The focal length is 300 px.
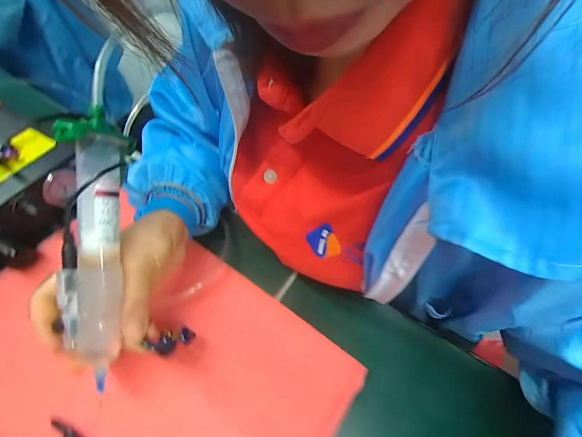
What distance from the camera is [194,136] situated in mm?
344

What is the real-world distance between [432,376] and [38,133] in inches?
20.37

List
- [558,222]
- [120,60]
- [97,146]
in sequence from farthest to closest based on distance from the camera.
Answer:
[120,60] → [97,146] → [558,222]

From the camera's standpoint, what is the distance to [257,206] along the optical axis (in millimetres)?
272

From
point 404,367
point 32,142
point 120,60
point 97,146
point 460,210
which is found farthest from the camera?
point 120,60

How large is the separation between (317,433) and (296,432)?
0.052ft

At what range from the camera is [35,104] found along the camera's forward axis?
51.2cm

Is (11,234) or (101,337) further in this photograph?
(11,234)

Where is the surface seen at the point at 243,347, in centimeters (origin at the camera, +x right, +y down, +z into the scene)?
(-4.2, 11.5, 26.3)

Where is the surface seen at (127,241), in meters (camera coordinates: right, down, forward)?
(-0.128, 0.018, 0.231)

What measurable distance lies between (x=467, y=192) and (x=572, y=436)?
14.3cm

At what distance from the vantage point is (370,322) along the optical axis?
29.8 centimetres

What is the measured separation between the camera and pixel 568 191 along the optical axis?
0.104 meters

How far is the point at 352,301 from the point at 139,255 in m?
0.206

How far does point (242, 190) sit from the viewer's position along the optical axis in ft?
0.916

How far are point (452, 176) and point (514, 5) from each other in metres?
0.066

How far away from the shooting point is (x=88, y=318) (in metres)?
0.205

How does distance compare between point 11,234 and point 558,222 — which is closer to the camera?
point 558,222

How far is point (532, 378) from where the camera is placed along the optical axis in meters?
0.221

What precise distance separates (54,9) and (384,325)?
0.955 meters

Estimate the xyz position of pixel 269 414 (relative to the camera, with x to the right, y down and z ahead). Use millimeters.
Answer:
(-17, 159, 240)

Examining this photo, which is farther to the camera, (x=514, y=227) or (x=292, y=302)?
(x=292, y=302)

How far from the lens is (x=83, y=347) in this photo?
0.204m
